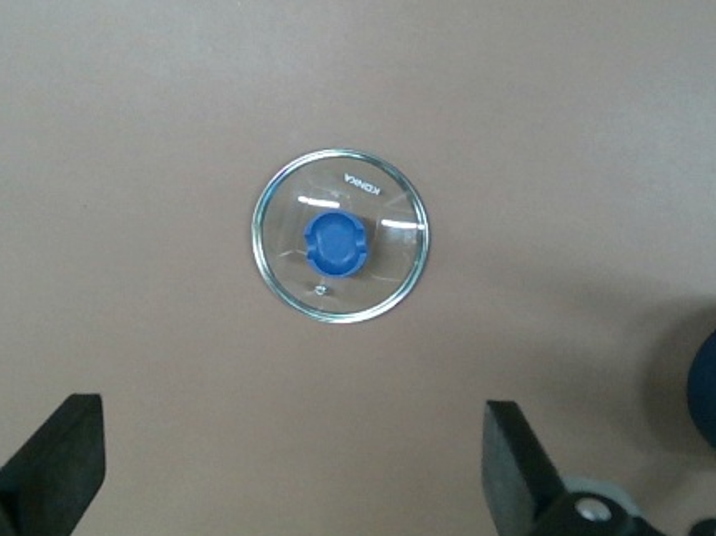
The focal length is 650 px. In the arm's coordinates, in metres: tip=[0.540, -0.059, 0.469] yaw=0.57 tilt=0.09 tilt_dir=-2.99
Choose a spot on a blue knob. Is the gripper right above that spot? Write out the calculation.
Blue knob: at (335, 235)
Going straight down, the gripper lands at: (361, 237)
Error right in the image ~ -0.023 m
Error up in the image ~ 0.002 m
Image right, in the arm's axes = (cos(yaw), sin(yaw)) = (cos(0.57), sin(0.57)) = (0.842, 0.540)
Image up, in the arm's axes = (-sin(yaw), cos(yaw)) = (-0.540, 0.842)
Move = error right * image right + error up * image up = -0.023 * (0.842, 0.540) + 0.002 * (-0.540, 0.842) = (-0.020, -0.011) m
Target = tip + move = (0.540, -0.059) + (-0.020, -0.011) = (0.520, -0.070) m
Length of the move = sqrt((-0.020)**2 + (-0.011)**2) = 0.023 m
Lined up (within 0.02 m)? 0.023 >= 0.02, so no
